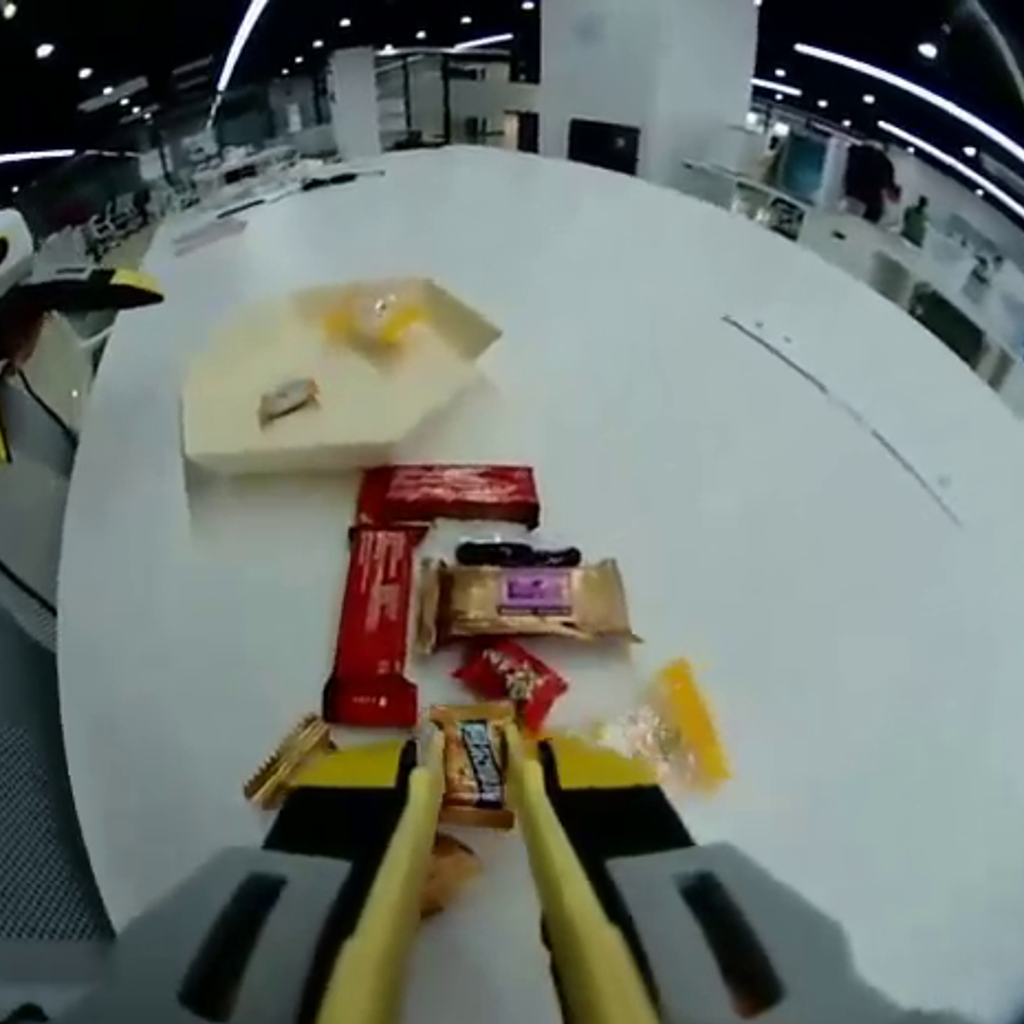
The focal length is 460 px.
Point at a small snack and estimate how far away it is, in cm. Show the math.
Position in the image: (503, 670)
Endpoints: (469, 649), (550, 706)
Size in the image = √((550 - 469)² + (706 - 649)²) = 99 px
True size ≈ 3.7 cm
Distance from the camera = focal length · true size / size in the image = 460 · 3.7 / 99 = 17.2 cm
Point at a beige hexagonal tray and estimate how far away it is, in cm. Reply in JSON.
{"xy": [375, 390], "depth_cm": 27.3}
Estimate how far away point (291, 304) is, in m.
0.316
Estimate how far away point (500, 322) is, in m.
0.336
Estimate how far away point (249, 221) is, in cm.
67.6
